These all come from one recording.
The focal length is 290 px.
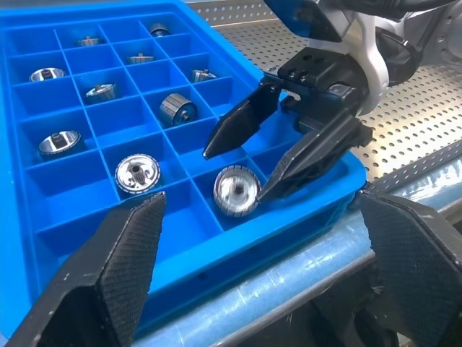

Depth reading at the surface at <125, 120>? It's 28.1 cm away.
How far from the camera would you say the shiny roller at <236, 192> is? Looks like 22.0 cm.
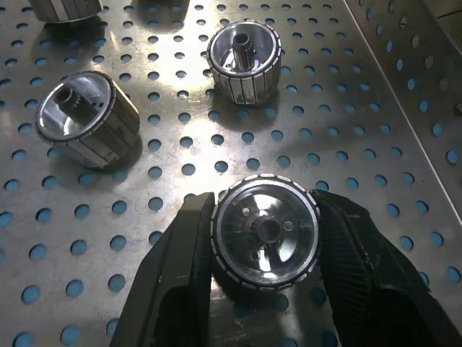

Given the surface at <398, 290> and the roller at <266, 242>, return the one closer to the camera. The surface at <398, 290> is the nearer one.
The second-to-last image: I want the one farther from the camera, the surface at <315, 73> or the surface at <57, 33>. That would be the surface at <57, 33>.
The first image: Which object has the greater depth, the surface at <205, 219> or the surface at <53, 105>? The surface at <53, 105> is deeper.
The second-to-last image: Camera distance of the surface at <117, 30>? About 36.7 cm from the camera.
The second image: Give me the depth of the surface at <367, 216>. The surface at <367, 216> sits about 8.2 cm away.
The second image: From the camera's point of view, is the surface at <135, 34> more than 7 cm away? Yes
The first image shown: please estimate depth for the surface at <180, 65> Its depth is about 32.4 cm.
